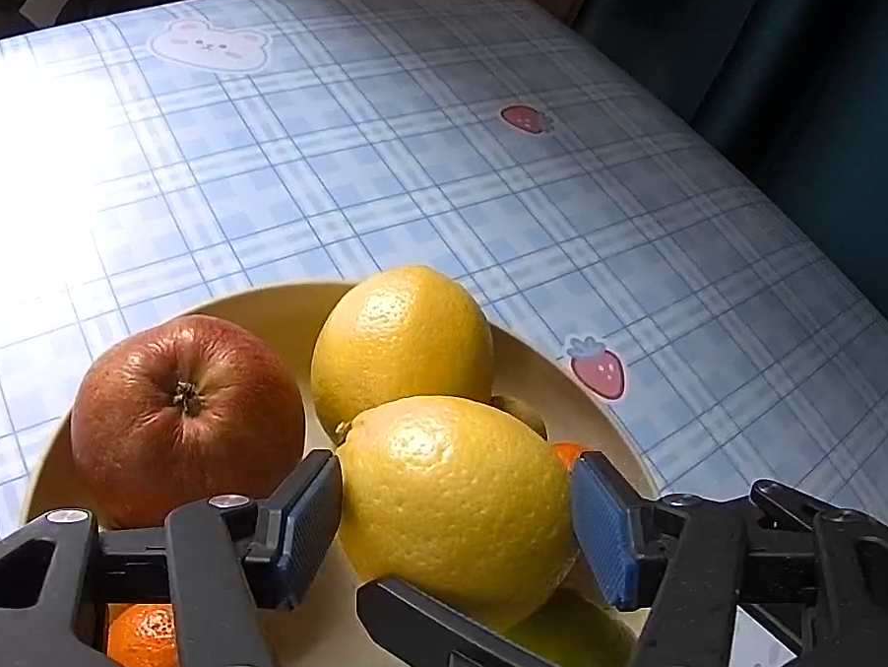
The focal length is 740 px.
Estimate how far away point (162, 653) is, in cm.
14.7
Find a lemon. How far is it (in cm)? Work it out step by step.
Position in the image: (405, 331)
Opposite edges: (312, 372), (486, 320)
Apparent size = √((486 - 312)² + (372 - 320)²) = 182 px
Real size ≈ 5.3 cm
Distance from the camera = focal length · real size / apparent size = 740 · 5.3 / 182 = 21.5 cm
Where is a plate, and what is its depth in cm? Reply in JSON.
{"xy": [322, 633], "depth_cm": 19.4}
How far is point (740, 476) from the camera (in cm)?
28.0
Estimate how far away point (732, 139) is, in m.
0.540
